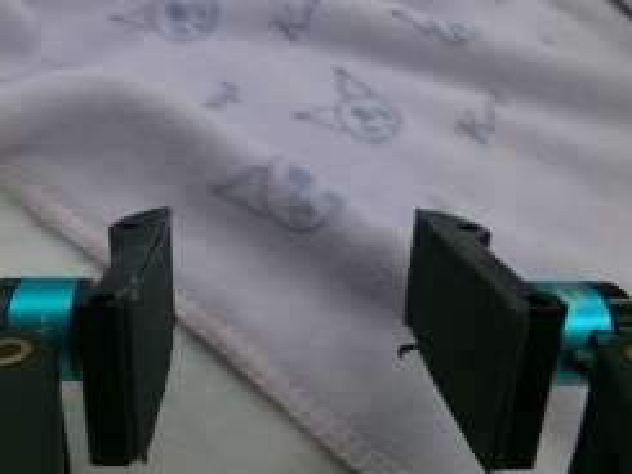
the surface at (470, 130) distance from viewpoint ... 16.6 cm
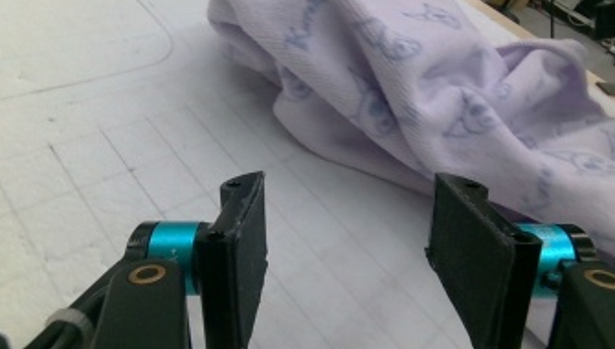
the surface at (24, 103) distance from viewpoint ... 16.2 cm
